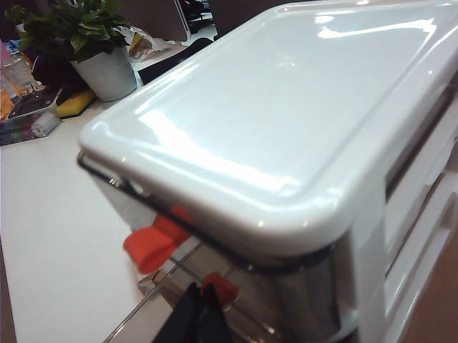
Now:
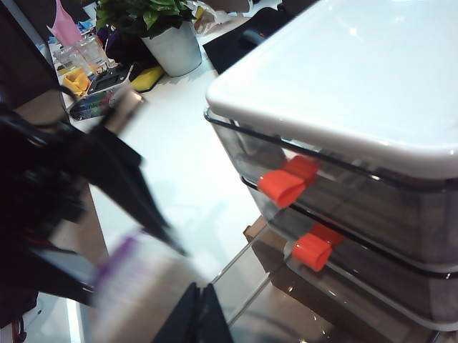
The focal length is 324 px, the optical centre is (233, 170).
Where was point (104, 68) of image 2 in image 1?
[30, 91]
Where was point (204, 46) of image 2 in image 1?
[139, 71]
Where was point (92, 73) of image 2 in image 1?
[16, 95]
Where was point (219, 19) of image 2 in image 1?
[156, 46]
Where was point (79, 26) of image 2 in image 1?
[10, 44]
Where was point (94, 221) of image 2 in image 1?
[0, 263]
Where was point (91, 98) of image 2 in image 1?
[12, 122]
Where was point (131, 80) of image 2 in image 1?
[58, 104]
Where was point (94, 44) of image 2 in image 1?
[21, 65]
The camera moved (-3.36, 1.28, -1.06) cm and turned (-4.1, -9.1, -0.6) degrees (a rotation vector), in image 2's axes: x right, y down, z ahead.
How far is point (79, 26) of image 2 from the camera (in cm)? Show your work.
In image 1: (10, 44)
Lens distortion: small
Without the rotation = (10, 44) rotated by (4.1, 9.1, 0.6) degrees = (75, 27)
Parallax in x = 75 - 79 = -4 px, too small to triangulate
Depth ≈ 284.6 cm
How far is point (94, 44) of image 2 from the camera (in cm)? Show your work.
In image 1: (21, 65)
Lens distortion: small
Without the rotation = (21, 65) rotated by (4.1, 9.1, 0.6) degrees = (85, 47)
Parallax in x = 85 - 94 = -9 px, too small to triangulate
Depth ≈ 130.6 cm
